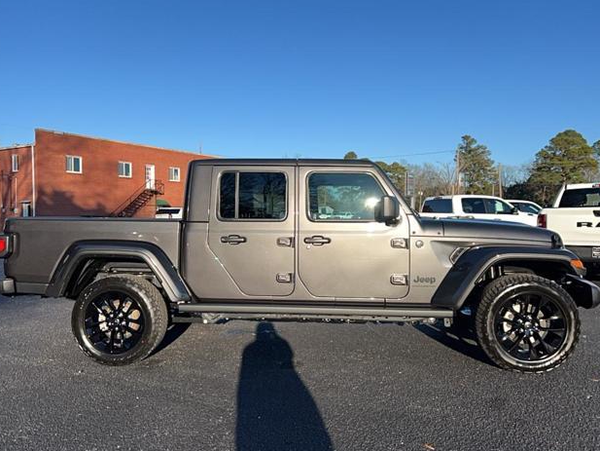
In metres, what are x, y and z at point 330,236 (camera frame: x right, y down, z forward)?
(0.30, 0.10, 3.92)

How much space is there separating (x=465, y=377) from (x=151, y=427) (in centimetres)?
275

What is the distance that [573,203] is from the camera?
28.5 ft

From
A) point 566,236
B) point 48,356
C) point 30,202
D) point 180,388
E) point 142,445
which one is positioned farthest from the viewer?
point 30,202

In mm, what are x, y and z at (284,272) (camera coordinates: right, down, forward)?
(-154, 462, 3956)

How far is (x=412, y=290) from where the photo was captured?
390 cm

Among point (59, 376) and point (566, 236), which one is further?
point (566, 236)

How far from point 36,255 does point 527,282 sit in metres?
4.87

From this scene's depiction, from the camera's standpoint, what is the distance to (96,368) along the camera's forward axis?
153 inches

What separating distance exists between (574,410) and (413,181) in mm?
2936

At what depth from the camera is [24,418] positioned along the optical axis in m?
2.96

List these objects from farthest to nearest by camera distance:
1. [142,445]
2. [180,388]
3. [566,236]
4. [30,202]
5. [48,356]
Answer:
[30,202]
[566,236]
[48,356]
[180,388]
[142,445]

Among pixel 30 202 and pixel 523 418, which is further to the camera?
pixel 30 202

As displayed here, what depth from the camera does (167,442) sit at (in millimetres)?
2688

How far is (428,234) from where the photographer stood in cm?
390

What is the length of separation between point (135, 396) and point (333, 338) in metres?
2.34

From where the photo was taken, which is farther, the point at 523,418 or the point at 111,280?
the point at 111,280

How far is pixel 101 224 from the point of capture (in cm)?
405

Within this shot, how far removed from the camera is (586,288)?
151 inches

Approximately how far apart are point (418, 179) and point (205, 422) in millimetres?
53141

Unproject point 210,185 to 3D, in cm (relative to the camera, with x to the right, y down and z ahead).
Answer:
(-92, -41, 412)

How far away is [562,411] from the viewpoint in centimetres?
311

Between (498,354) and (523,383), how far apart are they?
11.9 inches
